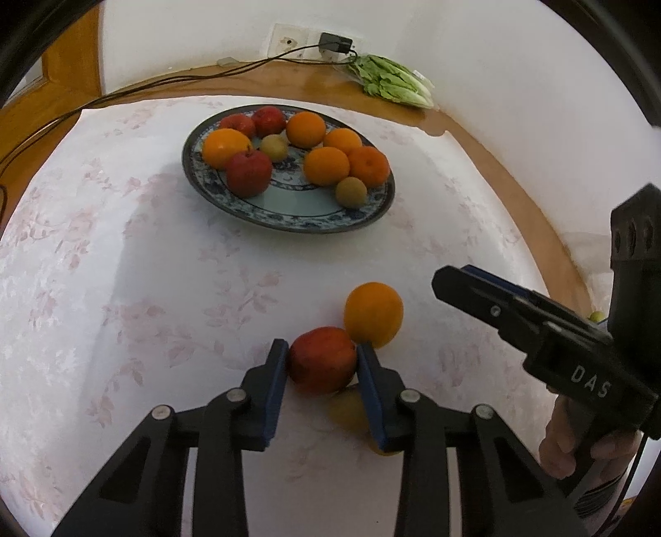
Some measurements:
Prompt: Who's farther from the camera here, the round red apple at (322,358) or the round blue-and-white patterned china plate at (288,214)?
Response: the round blue-and-white patterned china plate

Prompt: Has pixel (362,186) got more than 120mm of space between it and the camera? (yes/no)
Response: yes

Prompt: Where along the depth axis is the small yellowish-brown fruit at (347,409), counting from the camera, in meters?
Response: 0.107m

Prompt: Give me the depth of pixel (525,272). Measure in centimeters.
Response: 24.2cm

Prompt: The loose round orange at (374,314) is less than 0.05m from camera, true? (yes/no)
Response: no

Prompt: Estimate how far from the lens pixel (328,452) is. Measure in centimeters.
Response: 11.0cm

